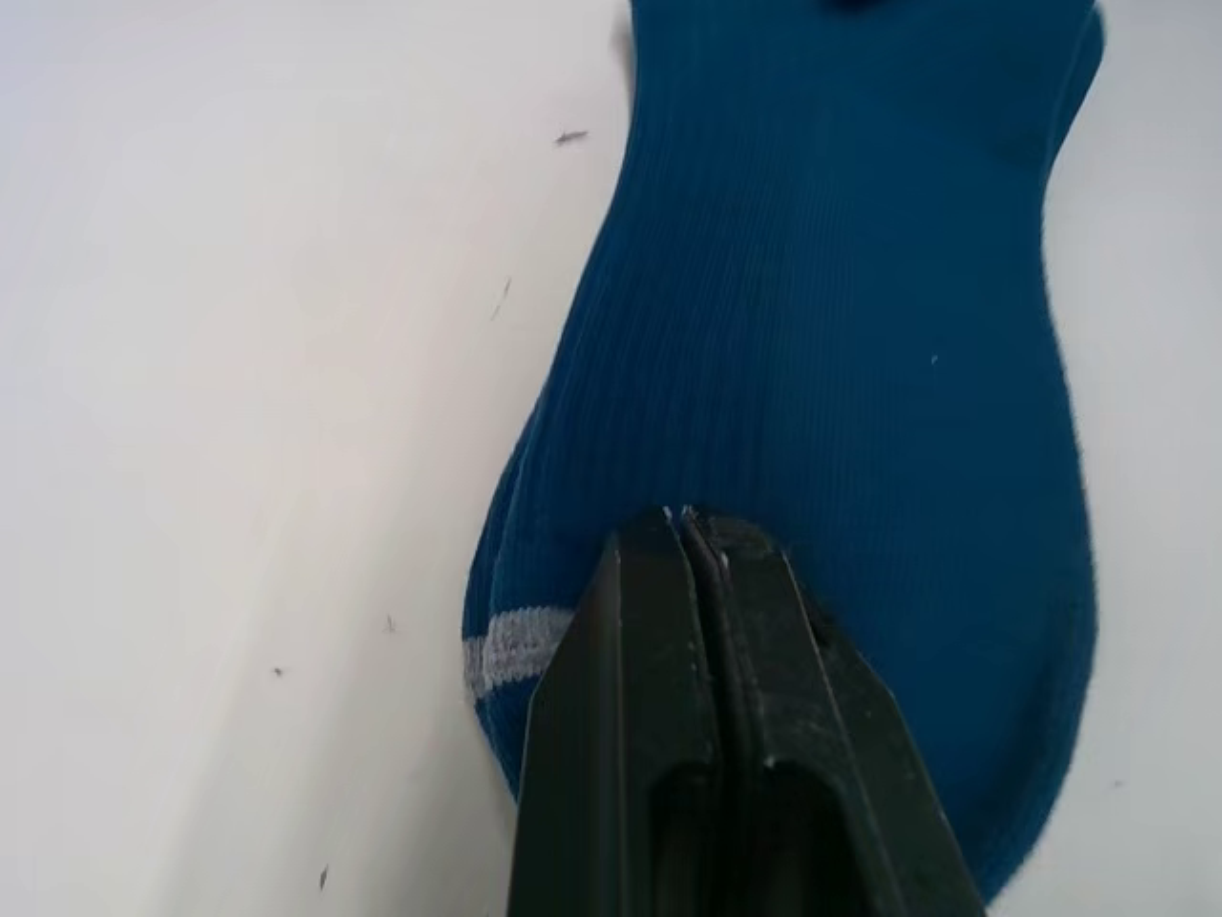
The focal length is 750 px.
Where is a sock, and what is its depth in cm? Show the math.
Location: (808, 348)
Edge pixels: (560, 343), (1075, 456)
Span in pixels = √((1075 - 560)² + (456 - 343)²) = 527 px
True span ≈ 8.2 cm
Distance from the camera = focal length × true span / span in pixels = 750 × 8.2 / 527 = 11.7 cm
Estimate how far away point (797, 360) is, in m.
0.113
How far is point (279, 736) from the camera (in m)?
0.101
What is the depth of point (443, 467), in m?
0.119
